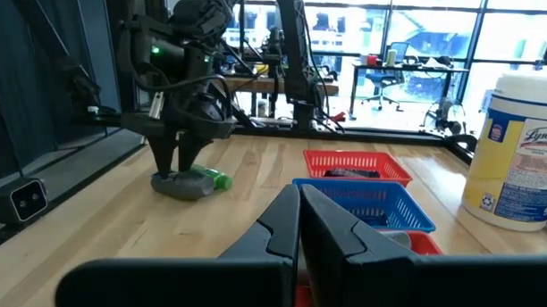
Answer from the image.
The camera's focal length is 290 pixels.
> Not the pixel distance, the real one: how far is point (172,215) from point (544,63) in metres? Just the number.
4.54
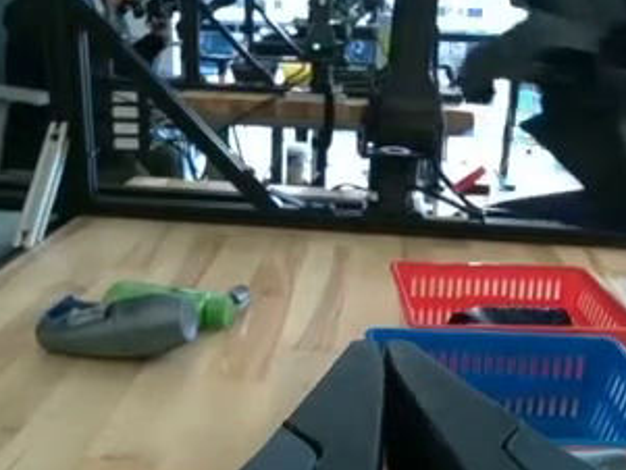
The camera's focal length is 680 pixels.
> Not the pixel distance, the real one: how far is point (523,50) from point (192,392) in metres? Just the number.
0.29
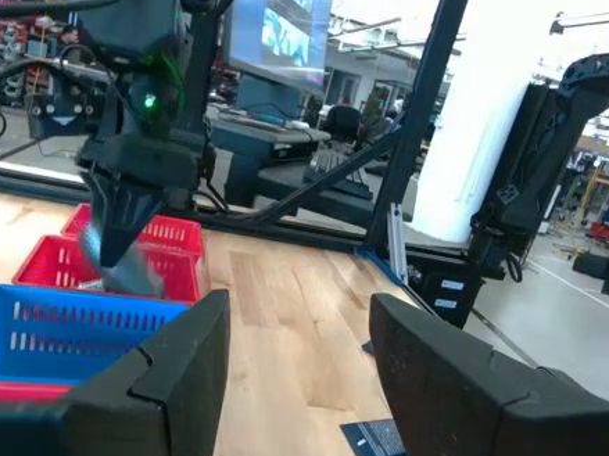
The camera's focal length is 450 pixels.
> Not the pixel distance, the real one: how far is point (240,313) from point (472,401) in metres? Just the number.
0.40
